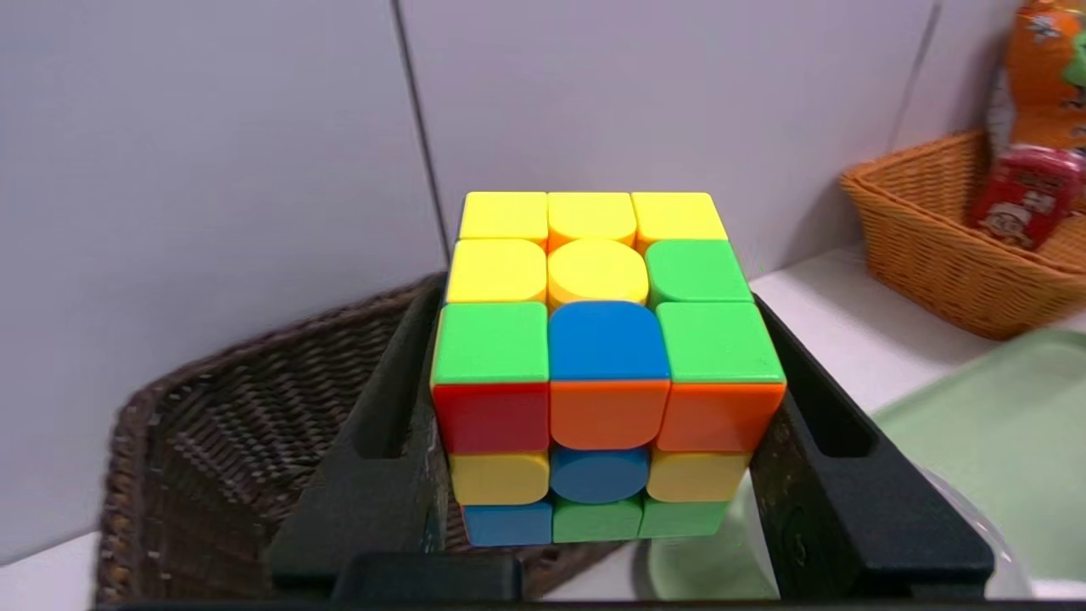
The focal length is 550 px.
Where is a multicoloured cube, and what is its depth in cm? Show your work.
Location: (608, 376)
Edges: (433, 368), (780, 368)
Span in the image = 780 - 433 = 347 px
Physical span: about 5.8 cm
Depth = focal length * physical span / span in the image = 550 * 5.8 / 347 = 9.2 cm
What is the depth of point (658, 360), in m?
0.092
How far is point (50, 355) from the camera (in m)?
0.279
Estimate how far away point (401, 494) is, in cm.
7.6
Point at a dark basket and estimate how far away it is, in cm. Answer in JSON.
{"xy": [224, 431], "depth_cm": 30.4}
